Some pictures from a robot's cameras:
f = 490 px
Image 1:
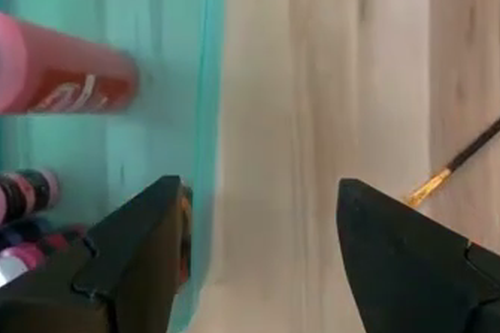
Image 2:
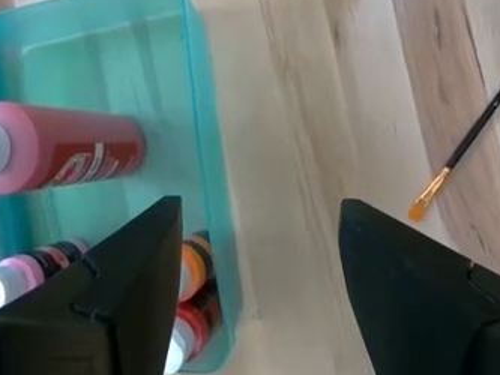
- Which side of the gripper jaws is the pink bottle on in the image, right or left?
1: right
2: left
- 2: left
